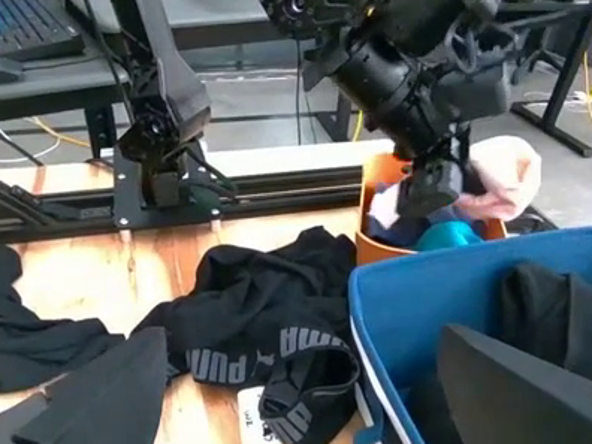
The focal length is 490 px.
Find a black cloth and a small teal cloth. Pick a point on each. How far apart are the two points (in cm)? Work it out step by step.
Black cloth: pixel (257, 326), depth ≈ 40.8 cm
Small teal cloth: pixel (446, 235), depth ≈ 47.1 cm
Difference across the image ≈ 19.9 cm
Depth difference = 47.1 - 40.8 = 6.3 cm
Straight-line distance = sqrt(difference across the image^2 + depth difference^2) = sqrt(19.9^2 + 6.3^2) = 20.9 cm
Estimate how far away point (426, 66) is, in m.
0.402
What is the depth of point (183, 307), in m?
0.425
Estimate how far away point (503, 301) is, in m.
0.373
